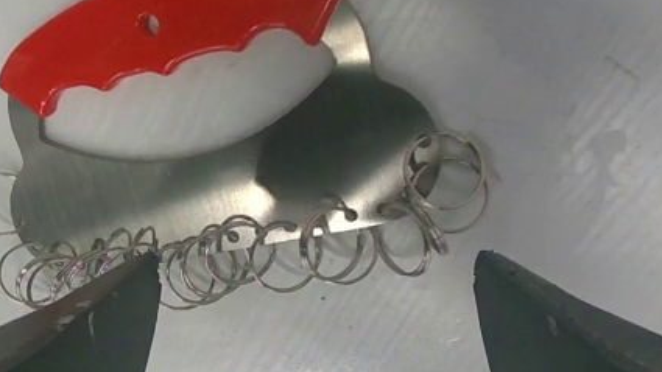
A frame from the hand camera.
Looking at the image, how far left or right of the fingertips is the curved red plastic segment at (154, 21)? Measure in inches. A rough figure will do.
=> I need to move sideways to line up with the curved red plastic segment at (154, 21), and the move is 2 in to the left.
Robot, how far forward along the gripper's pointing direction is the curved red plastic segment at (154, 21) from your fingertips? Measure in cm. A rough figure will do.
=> Looking down the gripper's axis, the fingertips are behind the curved red plastic segment at (154, 21) by 8 cm.
